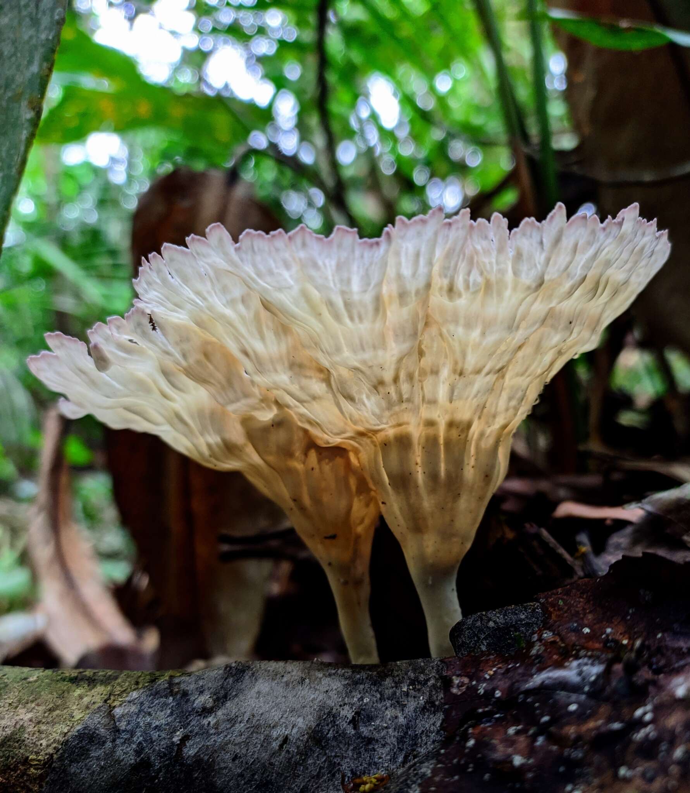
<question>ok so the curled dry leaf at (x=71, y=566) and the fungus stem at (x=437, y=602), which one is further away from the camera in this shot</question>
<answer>the curled dry leaf</answer>
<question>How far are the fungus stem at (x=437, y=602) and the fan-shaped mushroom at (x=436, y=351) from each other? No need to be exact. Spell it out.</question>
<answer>three centimetres</answer>
